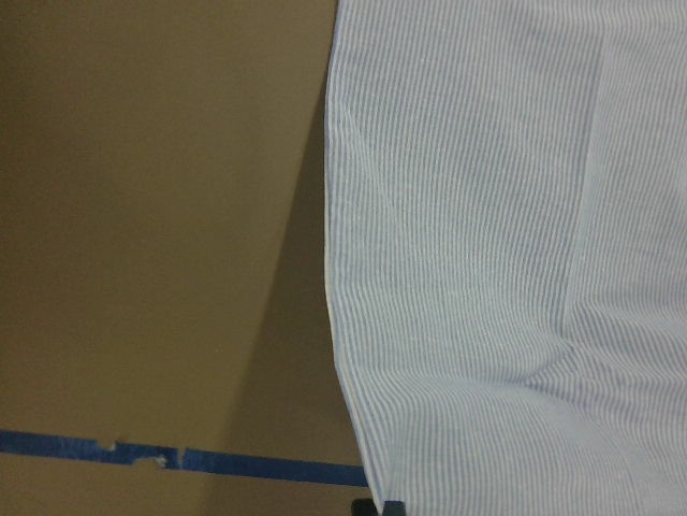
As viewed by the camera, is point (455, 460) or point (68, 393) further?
point (68, 393)

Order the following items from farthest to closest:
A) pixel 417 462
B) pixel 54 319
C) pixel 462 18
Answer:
pixel 462 18, pixel 54 319, pixel 417 462

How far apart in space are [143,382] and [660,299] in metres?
0.25

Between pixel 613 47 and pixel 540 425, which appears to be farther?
pixel 613 47

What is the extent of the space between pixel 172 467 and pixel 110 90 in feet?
0.54

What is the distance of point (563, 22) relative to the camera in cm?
23.9

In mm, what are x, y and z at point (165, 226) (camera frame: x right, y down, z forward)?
(-77, -15, 216)

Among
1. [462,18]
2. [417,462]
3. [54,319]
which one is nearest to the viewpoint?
[417,462]

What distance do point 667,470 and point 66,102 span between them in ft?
1.03

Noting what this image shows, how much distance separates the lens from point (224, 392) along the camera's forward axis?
226mm

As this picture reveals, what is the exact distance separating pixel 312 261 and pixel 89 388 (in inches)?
4.36

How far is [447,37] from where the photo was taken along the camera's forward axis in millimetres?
230

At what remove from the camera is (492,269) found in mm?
241

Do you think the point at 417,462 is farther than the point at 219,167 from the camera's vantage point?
No

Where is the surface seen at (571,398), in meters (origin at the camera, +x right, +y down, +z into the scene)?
(0.109, 0.066, 0.240)

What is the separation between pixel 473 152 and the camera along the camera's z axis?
23.6 centimetres

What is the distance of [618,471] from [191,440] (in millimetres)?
191

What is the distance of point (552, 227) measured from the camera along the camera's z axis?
24.3 cm

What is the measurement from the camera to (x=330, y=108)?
224 millimetres

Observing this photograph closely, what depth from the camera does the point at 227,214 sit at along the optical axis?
0.722 feet

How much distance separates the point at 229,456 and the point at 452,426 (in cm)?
10.3

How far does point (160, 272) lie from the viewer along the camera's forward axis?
8.54 inches

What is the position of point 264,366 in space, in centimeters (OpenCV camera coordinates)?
(-3.6, 4.8, 22.8)
